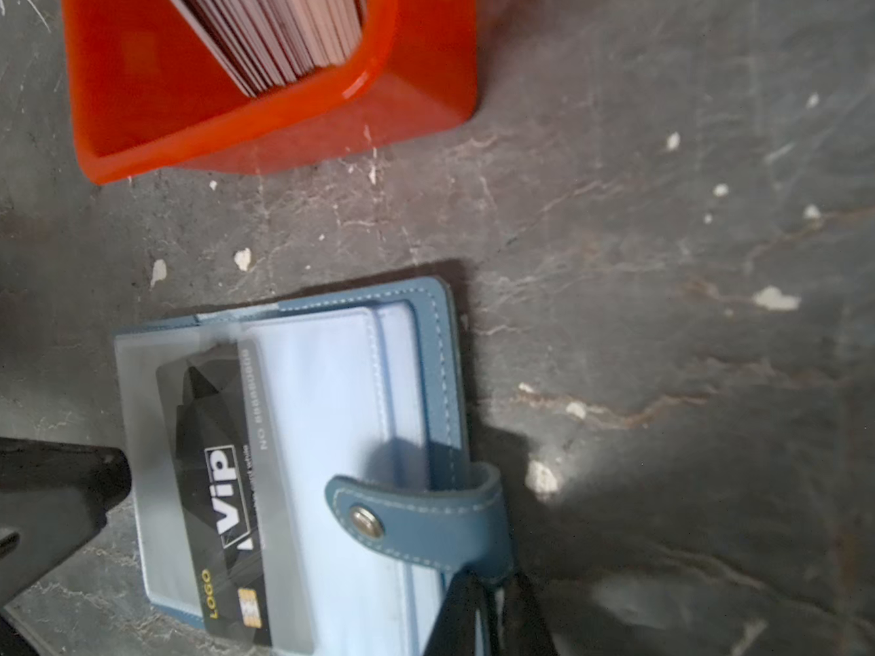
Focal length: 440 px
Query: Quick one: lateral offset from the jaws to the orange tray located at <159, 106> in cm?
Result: 8 centimeters to the left.
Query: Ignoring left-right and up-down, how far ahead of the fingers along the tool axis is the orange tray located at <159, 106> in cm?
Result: Around 6 centimeters.
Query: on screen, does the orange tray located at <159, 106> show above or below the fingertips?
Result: Above.
